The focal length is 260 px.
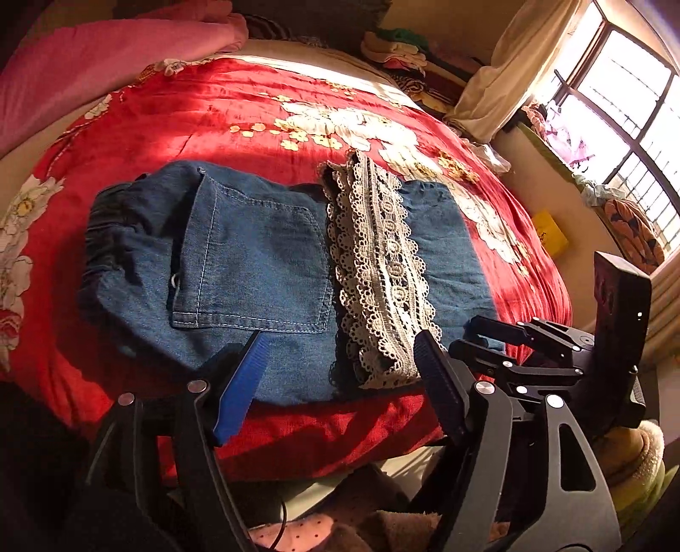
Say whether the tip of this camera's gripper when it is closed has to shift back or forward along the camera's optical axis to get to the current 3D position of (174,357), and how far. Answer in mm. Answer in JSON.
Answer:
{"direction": "back", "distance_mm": 33}

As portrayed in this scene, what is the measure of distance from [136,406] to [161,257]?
0.079m

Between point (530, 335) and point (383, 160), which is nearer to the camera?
point (530, 335)

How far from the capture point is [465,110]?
1.430 meters

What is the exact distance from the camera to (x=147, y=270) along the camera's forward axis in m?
0.103

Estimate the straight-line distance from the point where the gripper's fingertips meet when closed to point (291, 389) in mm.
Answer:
41

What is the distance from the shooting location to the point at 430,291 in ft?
0.694

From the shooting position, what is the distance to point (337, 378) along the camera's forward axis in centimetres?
15.6

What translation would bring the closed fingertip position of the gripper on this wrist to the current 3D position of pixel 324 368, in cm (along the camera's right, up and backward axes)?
(-0.9, -2.5, -2.3)

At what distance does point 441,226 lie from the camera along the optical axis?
0.856ft

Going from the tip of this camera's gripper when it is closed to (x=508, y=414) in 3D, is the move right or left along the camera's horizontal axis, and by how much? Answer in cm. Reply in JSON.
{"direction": "right", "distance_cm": 5.0}

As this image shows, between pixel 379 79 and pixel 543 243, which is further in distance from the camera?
pixel 543 243

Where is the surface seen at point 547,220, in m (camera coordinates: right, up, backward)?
(1.233, 0.302, -1.173)

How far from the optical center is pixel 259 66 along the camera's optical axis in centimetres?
45.3

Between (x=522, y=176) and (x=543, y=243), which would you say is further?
(x=522, y=176)

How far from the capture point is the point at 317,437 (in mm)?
154

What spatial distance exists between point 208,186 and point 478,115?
192.1 cm

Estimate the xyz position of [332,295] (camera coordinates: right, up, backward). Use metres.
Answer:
(-0.005, -0.017, -0.185)

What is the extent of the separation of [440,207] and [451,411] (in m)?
0.248

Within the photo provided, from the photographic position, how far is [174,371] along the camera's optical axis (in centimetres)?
10.4

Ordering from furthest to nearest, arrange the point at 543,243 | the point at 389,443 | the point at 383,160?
1. the point at 543,243
2. the point at 383,160
3. the point at 389,443

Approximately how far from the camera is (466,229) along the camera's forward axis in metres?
0.274

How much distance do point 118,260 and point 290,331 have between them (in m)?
0.107

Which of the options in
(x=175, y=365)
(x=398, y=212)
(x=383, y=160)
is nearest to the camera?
(x=175, y=365)

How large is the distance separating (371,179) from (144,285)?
0.643 feet

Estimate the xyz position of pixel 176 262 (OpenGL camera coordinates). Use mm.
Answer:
(-84, 5, -116)

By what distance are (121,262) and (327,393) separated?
139 millimetres
